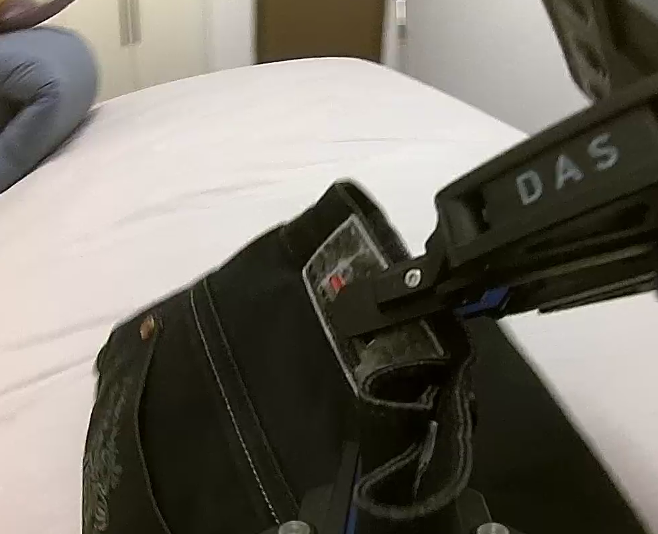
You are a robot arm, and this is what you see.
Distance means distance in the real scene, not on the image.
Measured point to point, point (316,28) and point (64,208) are 221 cm apart.
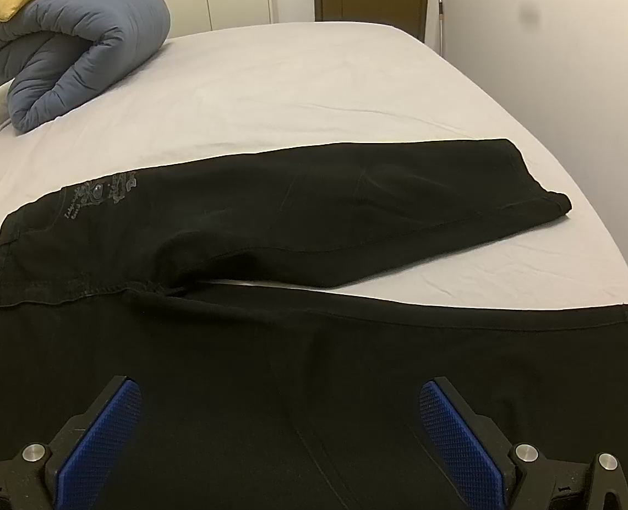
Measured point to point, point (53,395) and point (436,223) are 44 cm apart.
